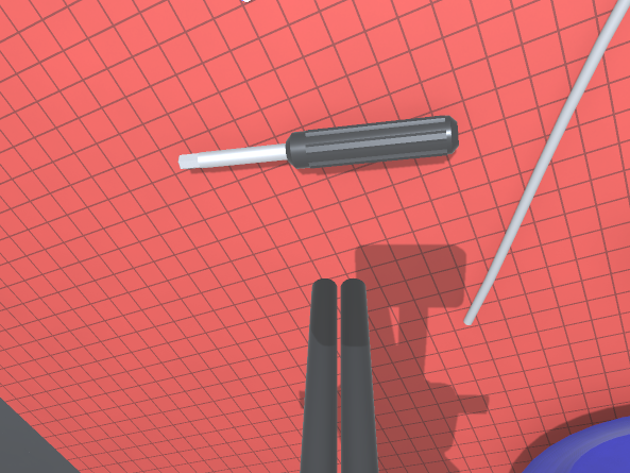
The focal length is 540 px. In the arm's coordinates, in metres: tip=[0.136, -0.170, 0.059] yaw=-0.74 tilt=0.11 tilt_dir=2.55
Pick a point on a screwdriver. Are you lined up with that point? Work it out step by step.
Screwdriver: pixel (344, 145)
Spot straight below the gripper: (363, 151)
Error right in the image ≈ -0.008 m
Error up in the image ≈ 0.002 m
Image right, in the arm's axes = (cos(yaw), sin(yaw)) = (cos(-0.74), sin(-0.74)) = (0.738, -0.674)
Image up, in the arm's axes = (-sin(yaw), cos(yaw)) = (0.674, 0.738)
Move = error right · image right + error up · image up = -0.008 · (0.738, -0.674) + 0.002 · (0.674, 0.738) = (-0.005, 0.007) m
New position = tip + move = (0.136, -0.170) + (-0.005, 0.007) = (0.131, -0.163) m
Distance to move = √((-0.005)² + 0.007²) = 0.009 m
Lined up (within 0.02 m)? 0.009 < 0.02, so yes
